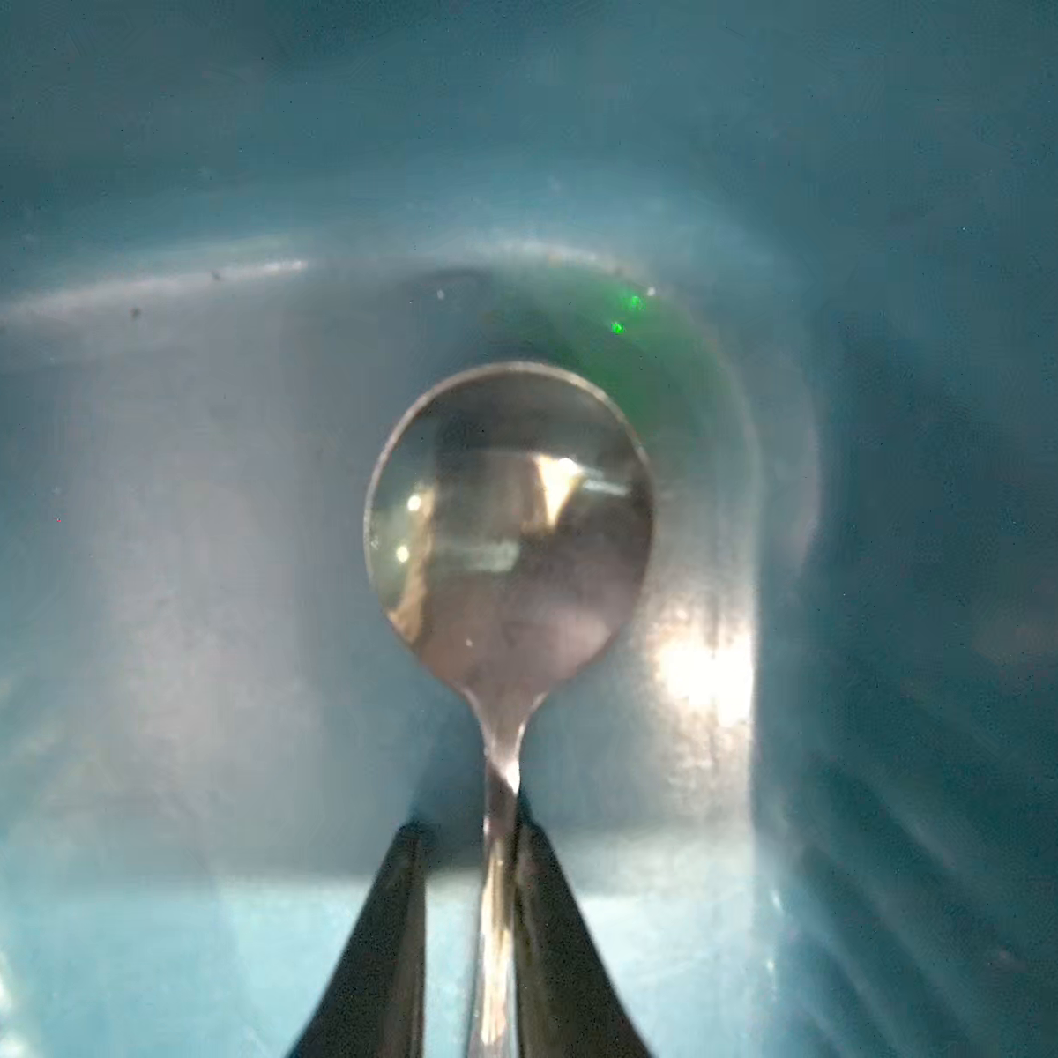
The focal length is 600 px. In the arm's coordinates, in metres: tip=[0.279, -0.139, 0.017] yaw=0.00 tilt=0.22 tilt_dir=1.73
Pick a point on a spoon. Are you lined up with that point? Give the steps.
Spoon: at (505, 519)
Where the gripper would land: (472, 861)
Gap right in the picture ≈ 0.005 m
Gap up in the picture ≈ 0.052 m
Picture right, in the arm's axes = (cos(yaw), sin(yaw)) = (cos(0.00), sin(0.00)) = (1.000, 0.000)
Picture up, in the arm's axes = (-sin(yaw), cos(yaw)) = (0.000, 1.000)
Move = gap right × picture right + gap up × picture up = 0.005 × (1.000, 0.000) + 0.052 × (0.000, 1.000) = (0.005, 0.052) m
Target = tip + move = (0.279, -0.139) + (0.005, 0.052) = (0.284, -0.087) m
Distance to move = √(0.005² + 0.052²) = 0.052 m
Lined up (within 0.02 m)? 0.052 ≥ 0.02, so no
